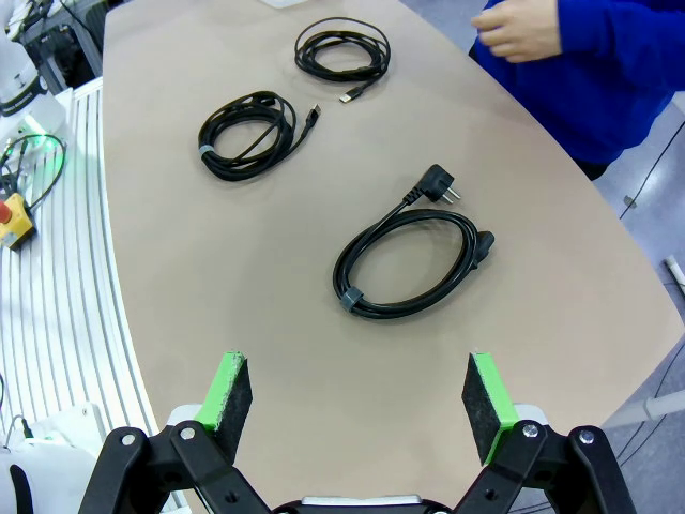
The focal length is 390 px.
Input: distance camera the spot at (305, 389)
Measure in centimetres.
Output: 33.9 centimetres.
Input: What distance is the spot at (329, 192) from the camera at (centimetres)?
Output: The depth is 43.3 centimetres.
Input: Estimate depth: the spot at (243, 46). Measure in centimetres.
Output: It's 57.5 centimetres away.
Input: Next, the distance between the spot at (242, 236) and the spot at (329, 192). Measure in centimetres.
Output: roughly 10.9 centimetres
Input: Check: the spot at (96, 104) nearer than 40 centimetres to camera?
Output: no
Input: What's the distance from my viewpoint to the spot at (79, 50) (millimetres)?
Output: About 1783 millimetres.
